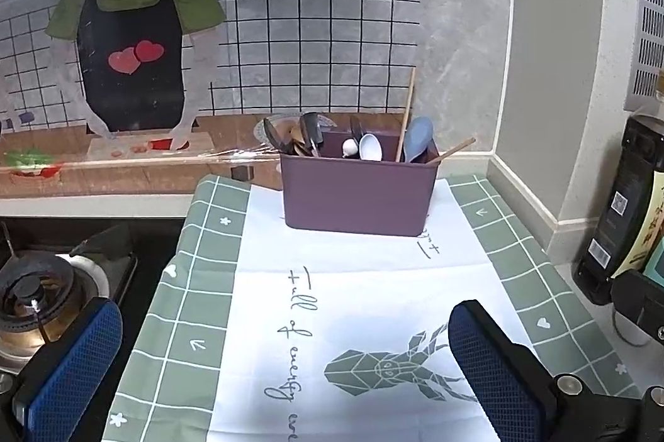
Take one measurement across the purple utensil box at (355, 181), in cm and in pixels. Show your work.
Physical size ≈ 18.1 cm
Edges: (282, 177), (433, 187)
Size in pixels = √((433 − 282)² + (187 − 177)²) = 151 px
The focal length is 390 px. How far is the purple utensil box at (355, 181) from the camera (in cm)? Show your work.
Depth = focal length × physical size / size in pixels = 390 × 18.1 / 151 = 46.7 cm
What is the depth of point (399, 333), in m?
0.339
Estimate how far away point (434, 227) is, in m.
0.483
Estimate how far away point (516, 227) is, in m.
0.434
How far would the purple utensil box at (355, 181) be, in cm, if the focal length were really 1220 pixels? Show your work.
Depth = focal length × physical size / size in pixels = 1220 × 18.1 / 151 = 146.2 cm
